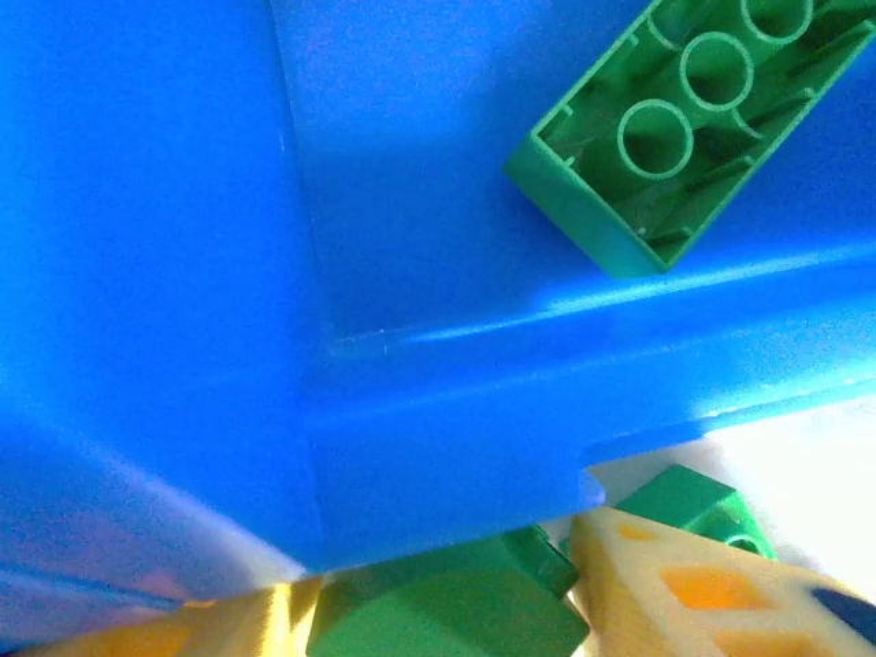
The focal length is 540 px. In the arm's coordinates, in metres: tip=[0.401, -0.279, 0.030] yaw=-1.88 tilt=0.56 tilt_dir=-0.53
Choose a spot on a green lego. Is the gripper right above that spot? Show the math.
Green lego: pixel (728, 106)
Where the gripper would land: (444, 496)
Error right in the image ≈ 0.046 m
Error up in the image ≈ 0.067 m
Image right, in the arm's axes = (cos(yaw), sin(yaw)) = (cos(-1.88), sin(-1.88)) = (-0.304, -0.953)
Image up, in the arm's axes = (-sin(yaw), cos(yaw)) = (0.953, -0.304)
Move = error right × image right + error up × image up = 0.046 × (-0.304, -0.953) + 0.067 × (0.953, -0.304) = (0.050, -0.064) m
Goal = tip + move = (0.401, -0.279) + (0.050, -0.064) = (0.451, -0.343) m
Length of the move = √(0.050² + (-0.064)²) = 0.081 m
Lined up (within 0.02 m)? 0.081 ≥ 0.02, so no
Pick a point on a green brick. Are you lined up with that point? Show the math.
Green brick: pixel (482, 598)
Where the gripper would land: (444, 496)
Error right in the image ≈ 0.003 m
Error up in the image ≈ -0.010 m
Image right, in the arm's axes = (cos(yaw), sin(yaw)) = (cos(-1.88), sin(-1.88)) = (-0.304, -0.953)
Image up, in the arm's axes = (-sin(yaw), cos(yaw)) = (0.953, -0.304)
Move = error right × image right + error up × image up = 0.003 × (-0.304, -0.953) + (-0.010) × (0.953, -0.304) = (-0.010, 0.000) m
Goal = tip + move = (0.401, -0.279) + (-0.010, 0.000) = (0.391, -0.279) m
Length of the move = √((-0.010)² + 0.000²) = 0.010 m
Lined up (within 0.02 m)? 0.010 < 0.02, so yes
